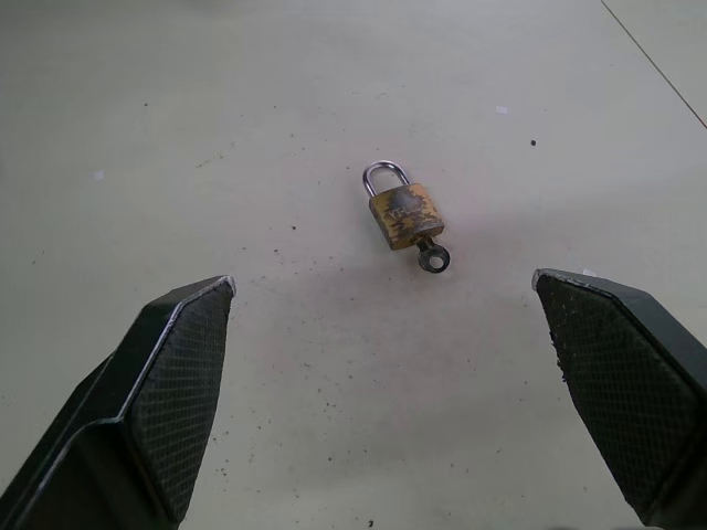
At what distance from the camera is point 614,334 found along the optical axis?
72 mm

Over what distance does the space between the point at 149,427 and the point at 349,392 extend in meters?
0.092

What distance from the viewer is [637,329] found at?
68mm

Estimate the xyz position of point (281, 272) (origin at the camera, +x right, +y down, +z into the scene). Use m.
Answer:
(-0.026, 0.003, 0.168)

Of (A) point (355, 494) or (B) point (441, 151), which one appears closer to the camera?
(A) point (355, 494)

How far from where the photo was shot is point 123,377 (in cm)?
6.2

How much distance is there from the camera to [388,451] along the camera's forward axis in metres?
0.136

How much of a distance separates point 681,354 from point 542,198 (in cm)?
13.1

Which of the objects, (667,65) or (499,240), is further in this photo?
(667,65)

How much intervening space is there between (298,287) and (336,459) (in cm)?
6.2

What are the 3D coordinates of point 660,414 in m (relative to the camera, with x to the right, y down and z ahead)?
(0.046, 0.022, 0.063)

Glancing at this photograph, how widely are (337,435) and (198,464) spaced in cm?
7.0

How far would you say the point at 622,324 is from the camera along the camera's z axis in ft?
0.231

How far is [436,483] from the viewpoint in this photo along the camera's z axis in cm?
13.0

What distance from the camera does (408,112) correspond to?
8.24 inches

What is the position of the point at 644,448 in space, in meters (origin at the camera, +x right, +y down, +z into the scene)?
(0.046, 0.028, 0.066)

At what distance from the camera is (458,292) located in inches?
6.36

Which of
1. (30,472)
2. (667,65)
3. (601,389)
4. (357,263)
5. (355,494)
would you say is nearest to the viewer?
(30,472)

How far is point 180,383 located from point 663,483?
0.246 ft

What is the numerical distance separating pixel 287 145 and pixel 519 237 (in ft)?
0.357

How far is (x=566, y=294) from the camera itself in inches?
3.47

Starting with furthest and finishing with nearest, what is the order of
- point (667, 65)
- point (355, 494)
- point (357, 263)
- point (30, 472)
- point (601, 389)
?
point (667, 65)
point (357, 263)
point (355, 494)
point (601, 389)
point (30, 472)

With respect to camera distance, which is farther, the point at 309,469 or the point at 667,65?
the point at 667,65
